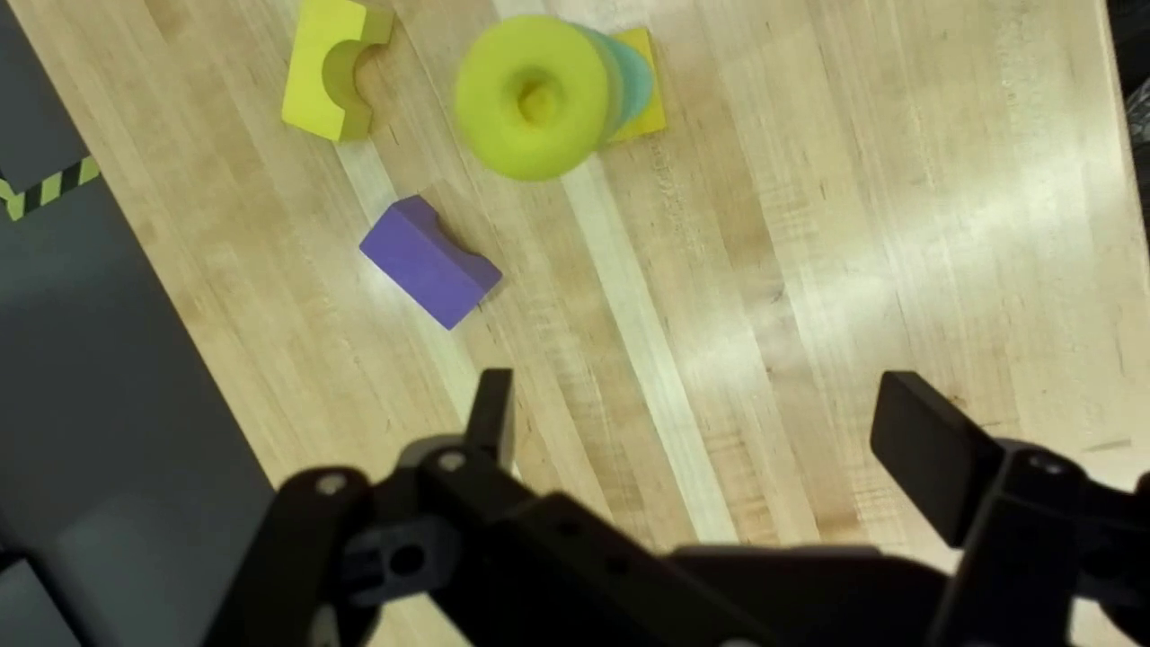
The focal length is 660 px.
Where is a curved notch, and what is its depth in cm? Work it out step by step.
Pixel: (426, 261)
Edge pixels: (381, 215), (477, 304)
Apparent size = sqrt((477 - 381)**2 + (304 - 215)**2) = 131 px
Actual size ~ 7.6 cm
Distance from the camera = focal length * actual size / apparent size = 660 * 7.6 / 131 = 38.3 cm
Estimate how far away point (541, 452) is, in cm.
46.8
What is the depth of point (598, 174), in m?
0.396
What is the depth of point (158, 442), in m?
1.882
